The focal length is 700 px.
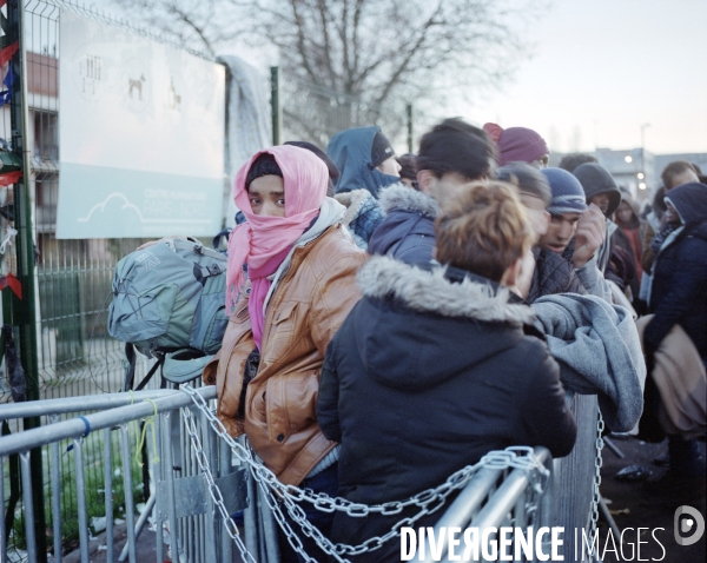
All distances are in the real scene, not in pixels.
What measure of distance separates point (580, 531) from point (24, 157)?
323 cm

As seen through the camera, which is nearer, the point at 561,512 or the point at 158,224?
the point at 561,512

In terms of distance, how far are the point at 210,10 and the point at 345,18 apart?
3448mm

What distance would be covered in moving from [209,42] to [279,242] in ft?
49.2

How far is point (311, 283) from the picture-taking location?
2.49 meters

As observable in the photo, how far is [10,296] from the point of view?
3.67 metres

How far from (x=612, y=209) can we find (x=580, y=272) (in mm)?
1074

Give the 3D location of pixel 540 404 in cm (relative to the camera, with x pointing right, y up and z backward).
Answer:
(49, -32, -183)

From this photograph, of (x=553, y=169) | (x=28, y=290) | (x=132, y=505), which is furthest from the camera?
(x=28, y=290)

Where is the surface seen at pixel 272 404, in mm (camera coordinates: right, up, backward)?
(-279, -426, -2414)

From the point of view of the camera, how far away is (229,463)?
9.16 ft

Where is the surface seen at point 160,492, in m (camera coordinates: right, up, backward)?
(-0.73, -0.80, -2.63)

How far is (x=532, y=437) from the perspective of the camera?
1938 millimetres

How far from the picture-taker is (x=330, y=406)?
2.19 meters

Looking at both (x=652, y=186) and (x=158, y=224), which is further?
(x=652, y=186)

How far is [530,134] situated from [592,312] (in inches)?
68.2

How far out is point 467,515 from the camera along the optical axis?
1669 mm

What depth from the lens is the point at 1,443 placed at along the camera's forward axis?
202 centimetres

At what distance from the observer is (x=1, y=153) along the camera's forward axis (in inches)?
140

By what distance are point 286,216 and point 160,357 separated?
1.21 metres

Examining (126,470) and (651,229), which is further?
(651,229)

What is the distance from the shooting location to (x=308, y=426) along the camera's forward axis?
247 centimetres

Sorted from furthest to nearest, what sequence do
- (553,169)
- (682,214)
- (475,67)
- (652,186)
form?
(475,67) > (652,186) > (682,214) > (553,169)
